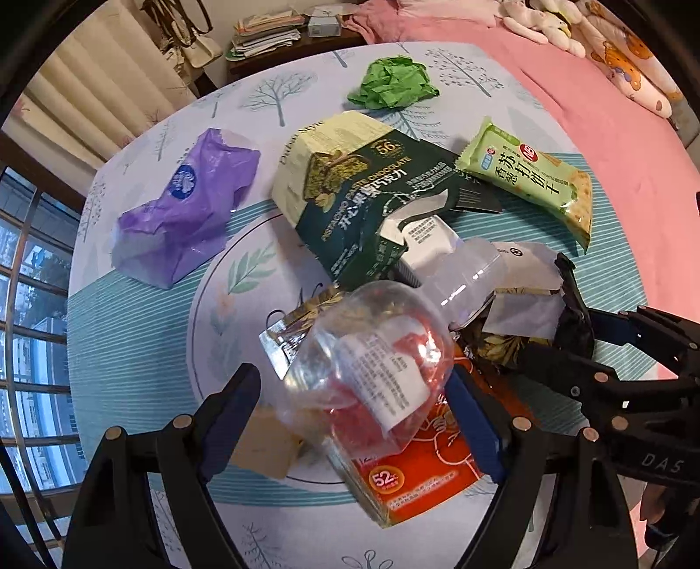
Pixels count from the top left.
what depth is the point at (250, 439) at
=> approx. 14.0 centimeters
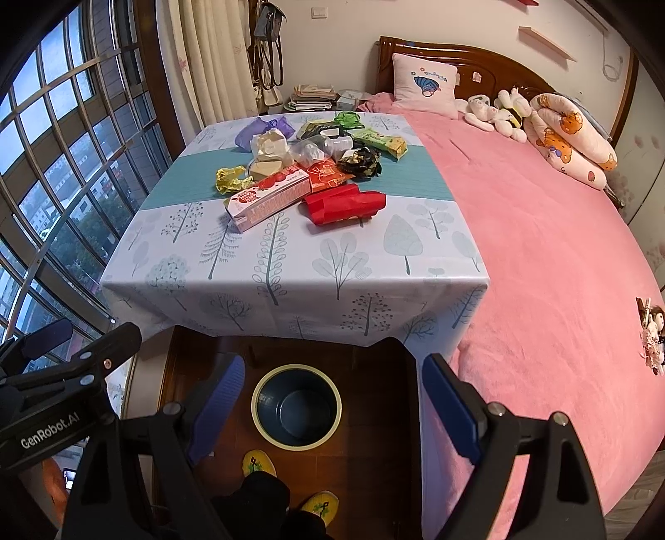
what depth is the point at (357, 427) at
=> approx. 81.0 centimeters
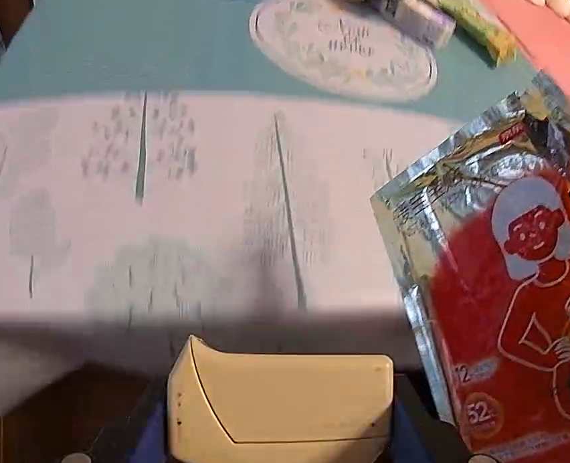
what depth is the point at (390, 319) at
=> approx. 27.8 centimeters
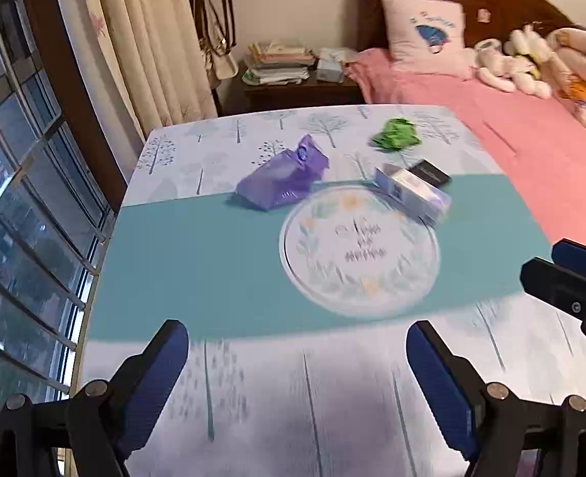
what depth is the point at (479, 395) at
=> approx. 7.0 centimeters
